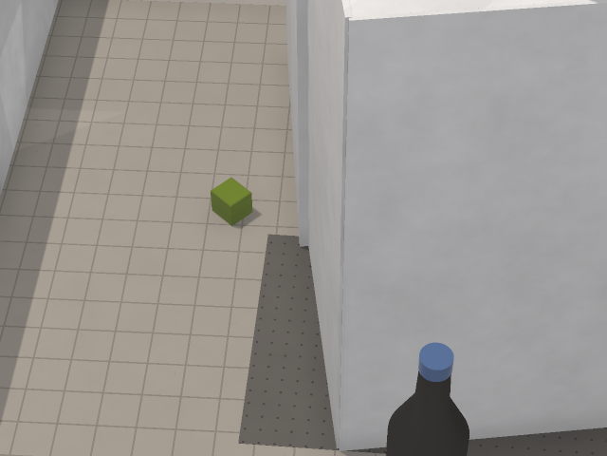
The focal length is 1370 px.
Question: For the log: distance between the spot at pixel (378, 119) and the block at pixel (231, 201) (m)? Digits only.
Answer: 0.58

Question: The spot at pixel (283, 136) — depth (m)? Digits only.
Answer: 1.80

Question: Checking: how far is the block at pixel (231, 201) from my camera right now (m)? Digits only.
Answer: 1.67

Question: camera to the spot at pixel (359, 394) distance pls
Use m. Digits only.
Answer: 1.40

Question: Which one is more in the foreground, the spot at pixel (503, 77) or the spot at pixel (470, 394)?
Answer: spot at pixel (503, 77)

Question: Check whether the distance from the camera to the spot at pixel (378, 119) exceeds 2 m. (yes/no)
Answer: No.

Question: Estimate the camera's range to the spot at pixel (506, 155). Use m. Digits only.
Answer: 1.16

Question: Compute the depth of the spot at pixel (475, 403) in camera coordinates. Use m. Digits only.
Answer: 1.43

